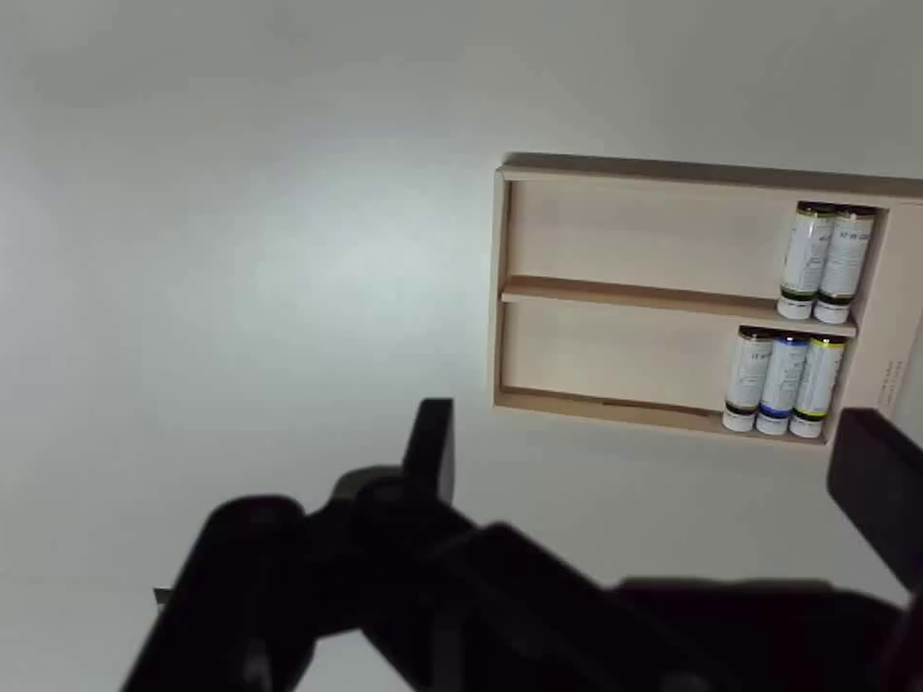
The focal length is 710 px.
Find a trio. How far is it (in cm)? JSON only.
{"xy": [784, 383], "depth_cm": 50.2}
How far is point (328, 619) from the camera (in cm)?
11.5
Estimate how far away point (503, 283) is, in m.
0.509
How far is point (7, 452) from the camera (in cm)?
64.1
